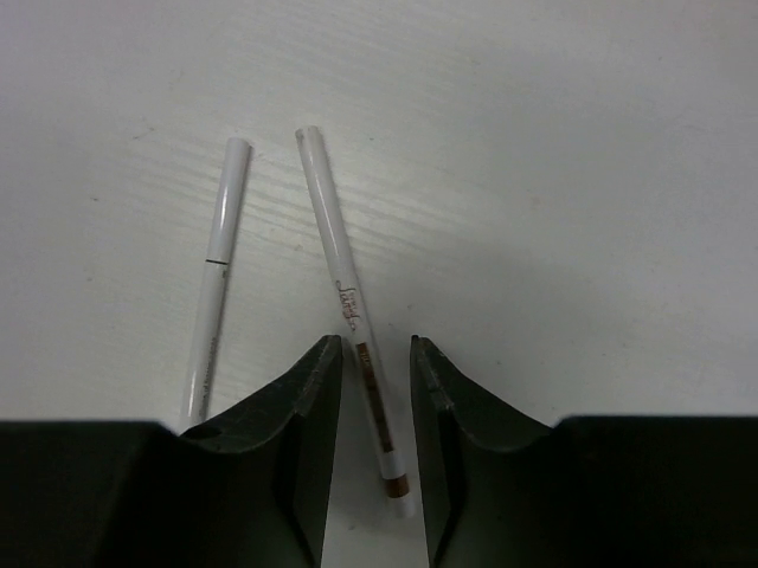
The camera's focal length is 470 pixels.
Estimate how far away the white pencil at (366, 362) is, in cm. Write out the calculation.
Actual span ≈ 13.1 cm
Opposite edges: (306, 127), (406, 514)
Apparent span = √((406 - 306)² + (514 - 127)²) = 400 px
Distance from the camera = focal length · actual span / apparent span = 470 · 13.1 / 400 = 15.4 cm
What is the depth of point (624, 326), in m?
0.153
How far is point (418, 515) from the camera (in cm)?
15.3
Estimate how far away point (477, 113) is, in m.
0.153
